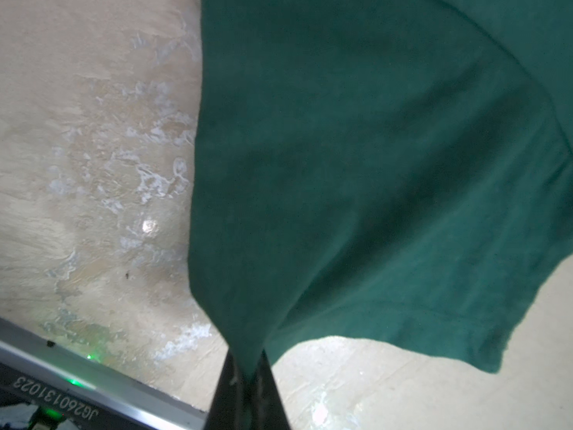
From where the picture was taken, the spot at (45, 118) is about 0.100 meters away.
Of the spot at (337, 398) and the spot at (367, 168), the camera is farther from the spot at (337, 398).
The camera sees the spot at (342, 379) at a depth of 0.158 meters.
Between the spot at (201, 364) and the spot at (206, 360), the distance is 0.004 meters.
The distance separating the spot at (362, 200) and the spot at (337, 398) is roughly 0.111 meters.
The spot at (362, 200) is at a depth of 0.128 meters.
The spot at (45, 118) lies at a distance from the spot at (342, 379) of about 0.197 meters.
